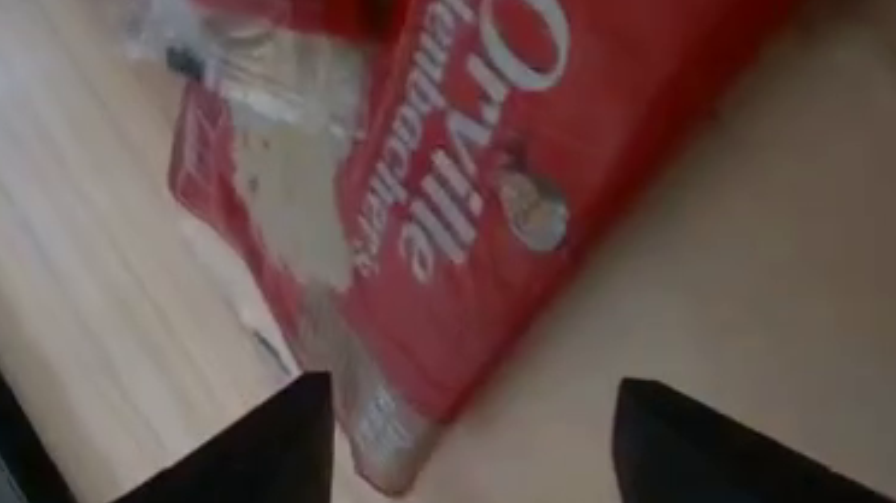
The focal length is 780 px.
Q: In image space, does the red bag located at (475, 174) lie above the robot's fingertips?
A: yes
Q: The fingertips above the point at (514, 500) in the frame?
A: yes
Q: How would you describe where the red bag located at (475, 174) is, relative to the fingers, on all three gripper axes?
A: left: 0.1 centimetres, up: 2.8 centimetres, forward: 2.9 centimetres
